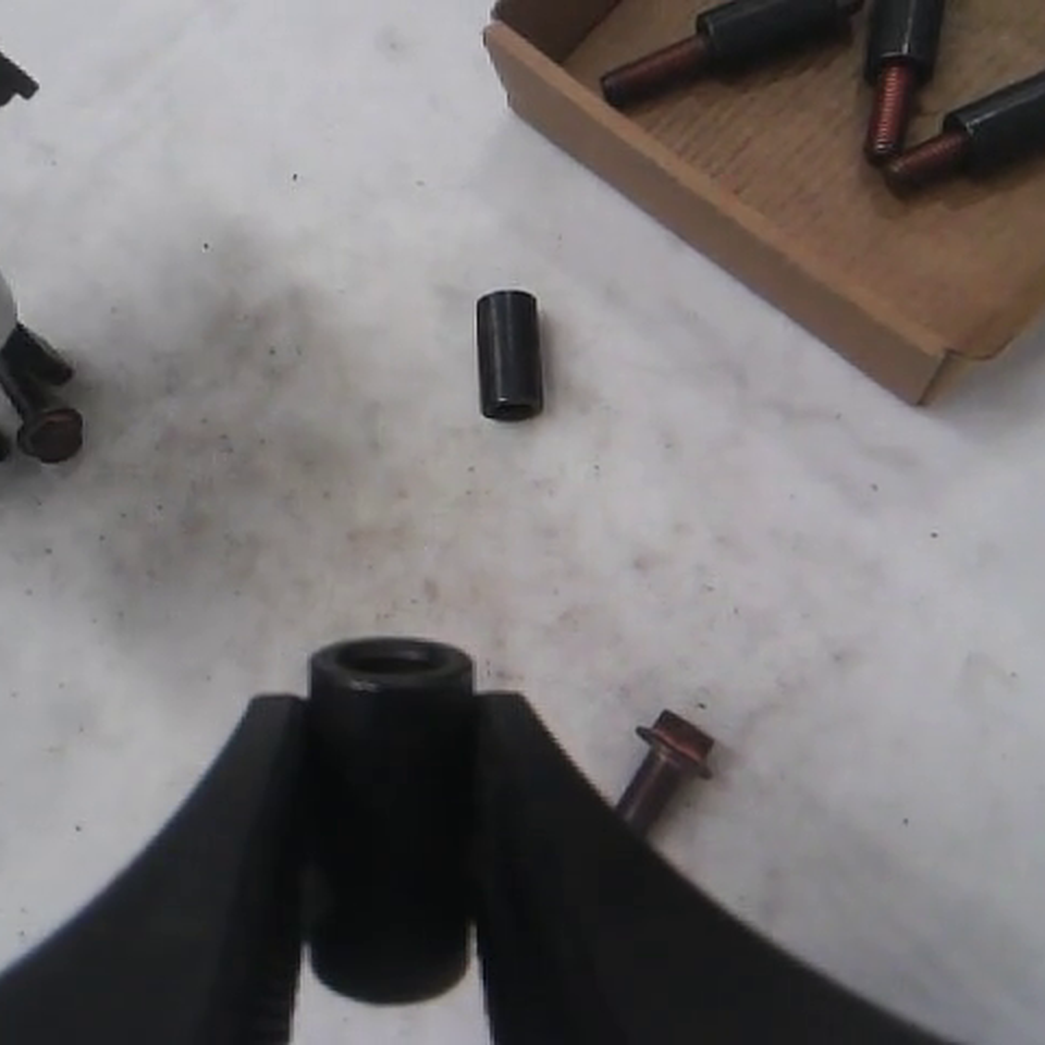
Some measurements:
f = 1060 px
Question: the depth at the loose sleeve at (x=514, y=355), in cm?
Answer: about 29.5 centimeters

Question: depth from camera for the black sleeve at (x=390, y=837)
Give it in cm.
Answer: about 10.6 centimeters

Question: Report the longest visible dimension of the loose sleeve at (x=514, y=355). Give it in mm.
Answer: about 37 millimeters

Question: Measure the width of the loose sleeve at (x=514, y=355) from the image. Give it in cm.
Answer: about 1.8 centimeters

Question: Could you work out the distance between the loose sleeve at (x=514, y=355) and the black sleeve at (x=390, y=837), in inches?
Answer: about 8.0 inches

